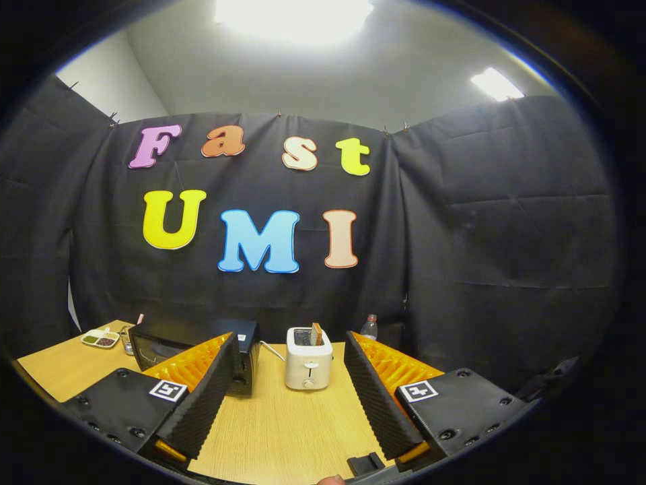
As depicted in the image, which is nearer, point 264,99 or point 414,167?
point 414,167

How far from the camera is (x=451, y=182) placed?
81.2 cm

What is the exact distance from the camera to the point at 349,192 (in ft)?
3.611

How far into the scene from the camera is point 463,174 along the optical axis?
29.54 inches

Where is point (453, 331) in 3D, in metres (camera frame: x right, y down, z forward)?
(0.514, 0.383, 0.650)

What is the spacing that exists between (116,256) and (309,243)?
0.979 metres

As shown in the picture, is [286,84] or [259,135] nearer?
[259,135]

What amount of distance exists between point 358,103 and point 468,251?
1692 millimetres

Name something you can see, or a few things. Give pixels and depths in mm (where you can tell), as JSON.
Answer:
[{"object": "wooden table", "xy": [278, 432]}, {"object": "black toaster oven", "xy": [177, 346], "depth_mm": 336}, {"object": "clear bottle", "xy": [370, 327]}, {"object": "small white plate", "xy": [99, 339]}, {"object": "white pop-up toaster", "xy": [309, 358], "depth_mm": 466}]

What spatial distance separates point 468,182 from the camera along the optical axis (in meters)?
0.731

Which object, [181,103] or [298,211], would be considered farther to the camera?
[181,103]

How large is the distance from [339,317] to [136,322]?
1.034 m

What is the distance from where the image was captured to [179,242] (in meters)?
0.803

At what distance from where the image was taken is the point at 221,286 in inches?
33.51

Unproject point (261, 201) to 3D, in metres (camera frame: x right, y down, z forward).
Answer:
(-0.277, -0.215, 0.947)

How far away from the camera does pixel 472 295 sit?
25.15 inches

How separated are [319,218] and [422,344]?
811 mm

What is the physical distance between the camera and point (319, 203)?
40.89 inches
